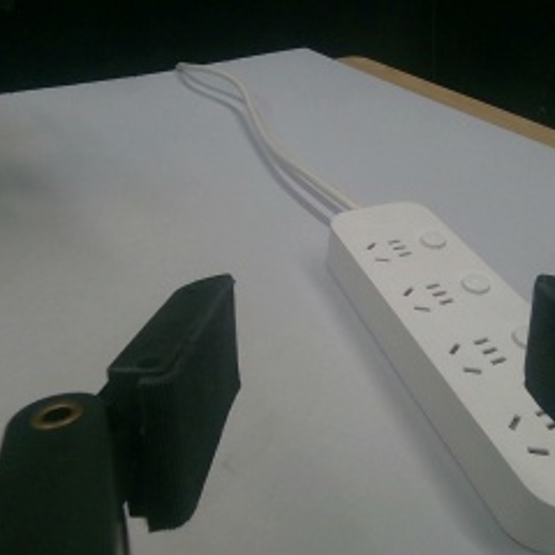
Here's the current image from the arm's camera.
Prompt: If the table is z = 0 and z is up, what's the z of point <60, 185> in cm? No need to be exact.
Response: 0

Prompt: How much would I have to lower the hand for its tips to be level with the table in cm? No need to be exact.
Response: 12

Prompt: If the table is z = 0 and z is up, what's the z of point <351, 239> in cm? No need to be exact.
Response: 3

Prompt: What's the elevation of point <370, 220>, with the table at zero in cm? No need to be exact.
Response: 3

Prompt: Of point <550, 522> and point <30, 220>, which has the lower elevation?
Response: point <30, 220>

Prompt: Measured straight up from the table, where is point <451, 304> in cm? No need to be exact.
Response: 3

